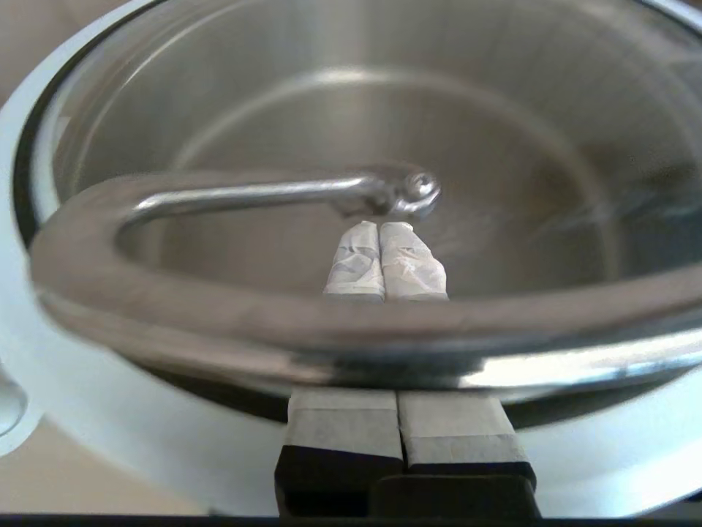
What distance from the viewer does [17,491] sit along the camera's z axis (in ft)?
0.844

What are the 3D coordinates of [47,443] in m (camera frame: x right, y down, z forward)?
(-0.178, 0.106, 0.269)

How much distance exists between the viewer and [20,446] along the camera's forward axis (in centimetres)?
26.8

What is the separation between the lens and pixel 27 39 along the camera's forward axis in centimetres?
32.5

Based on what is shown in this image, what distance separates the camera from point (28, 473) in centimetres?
26.1

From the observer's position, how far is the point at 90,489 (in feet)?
0.849

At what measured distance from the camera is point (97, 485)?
0.260m

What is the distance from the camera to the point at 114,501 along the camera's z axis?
256 mm

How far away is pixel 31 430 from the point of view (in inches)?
10.72

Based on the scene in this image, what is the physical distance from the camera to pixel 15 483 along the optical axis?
0.850 ft
